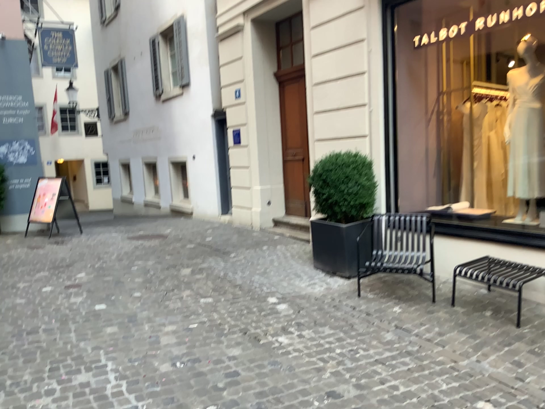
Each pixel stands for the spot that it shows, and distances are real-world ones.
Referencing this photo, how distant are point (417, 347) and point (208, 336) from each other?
1673 mm

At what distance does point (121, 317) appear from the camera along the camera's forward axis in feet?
13.5

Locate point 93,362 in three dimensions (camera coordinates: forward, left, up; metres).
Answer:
(3.18, 1.23, -1.11)

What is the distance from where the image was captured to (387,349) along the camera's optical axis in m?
3.52

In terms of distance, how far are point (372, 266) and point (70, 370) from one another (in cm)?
314

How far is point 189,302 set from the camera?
4.61 meters

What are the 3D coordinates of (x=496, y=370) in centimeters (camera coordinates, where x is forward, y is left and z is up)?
(318, -161, -117)

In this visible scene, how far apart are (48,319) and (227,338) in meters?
1.68

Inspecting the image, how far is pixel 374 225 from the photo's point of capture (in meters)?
4.91

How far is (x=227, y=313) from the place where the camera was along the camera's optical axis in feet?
14.1

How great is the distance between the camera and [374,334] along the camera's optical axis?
3.82m

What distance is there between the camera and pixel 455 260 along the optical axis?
4949 millimetres

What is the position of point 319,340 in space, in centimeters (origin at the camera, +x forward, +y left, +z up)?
(368, -42, -111)

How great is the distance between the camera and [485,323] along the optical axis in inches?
155

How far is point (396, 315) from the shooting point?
4246mm
